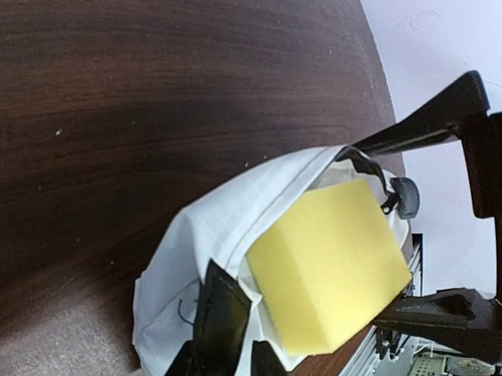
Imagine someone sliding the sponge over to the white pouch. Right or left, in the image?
left
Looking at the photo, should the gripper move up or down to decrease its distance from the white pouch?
up
